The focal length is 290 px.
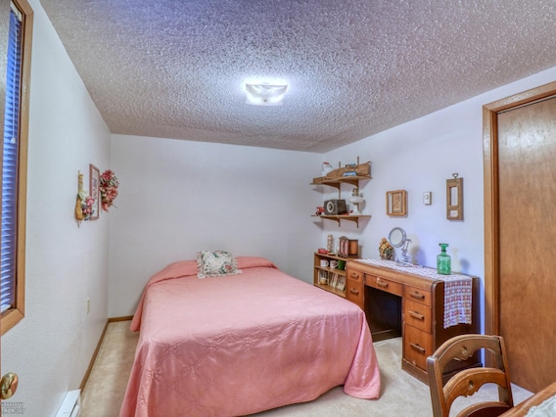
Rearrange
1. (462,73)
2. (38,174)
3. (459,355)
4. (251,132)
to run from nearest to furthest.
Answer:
(459,355), (38,174), (462,73), (251,132)

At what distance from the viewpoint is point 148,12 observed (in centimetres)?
141

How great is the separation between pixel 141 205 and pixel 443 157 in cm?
338

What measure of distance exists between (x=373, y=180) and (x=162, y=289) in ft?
8.67

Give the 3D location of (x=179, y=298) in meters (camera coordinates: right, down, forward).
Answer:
(-0.84, 0.76, 2.47)

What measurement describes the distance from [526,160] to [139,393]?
295 cm

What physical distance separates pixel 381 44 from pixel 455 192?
1517 millimetres

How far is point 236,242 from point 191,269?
31.5 inches

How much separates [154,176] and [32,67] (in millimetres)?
2447

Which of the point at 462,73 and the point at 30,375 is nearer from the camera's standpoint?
the point at 30,375

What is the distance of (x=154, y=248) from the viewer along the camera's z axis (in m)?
3.63

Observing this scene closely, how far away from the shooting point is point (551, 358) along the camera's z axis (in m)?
1.94

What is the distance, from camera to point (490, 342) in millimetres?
1109

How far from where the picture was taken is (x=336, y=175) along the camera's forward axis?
388 centimetres

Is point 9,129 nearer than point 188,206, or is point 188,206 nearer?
point 9,129

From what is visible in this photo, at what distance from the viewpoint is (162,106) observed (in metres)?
2.63

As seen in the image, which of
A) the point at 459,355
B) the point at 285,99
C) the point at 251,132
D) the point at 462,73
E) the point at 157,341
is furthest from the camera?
the point at 251,132

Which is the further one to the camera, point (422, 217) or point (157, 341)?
point (422, 217)

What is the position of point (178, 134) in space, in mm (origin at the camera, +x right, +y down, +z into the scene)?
(-1218, -906, 3546)

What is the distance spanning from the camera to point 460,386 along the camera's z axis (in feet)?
3.28

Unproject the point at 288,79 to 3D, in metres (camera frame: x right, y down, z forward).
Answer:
(0.08, -0.94, 2.11)

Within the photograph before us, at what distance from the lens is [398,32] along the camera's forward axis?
1.54 meters

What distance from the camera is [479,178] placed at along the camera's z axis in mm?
2336
